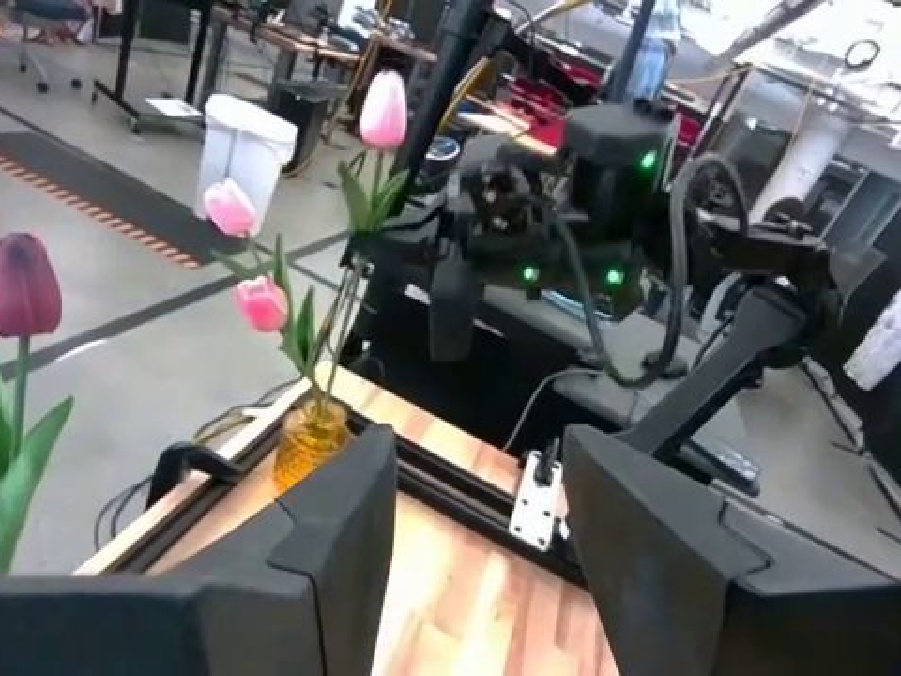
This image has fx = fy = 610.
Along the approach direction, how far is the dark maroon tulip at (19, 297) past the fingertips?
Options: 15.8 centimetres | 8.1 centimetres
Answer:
15.8 centimetres
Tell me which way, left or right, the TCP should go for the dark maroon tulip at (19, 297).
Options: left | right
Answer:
left
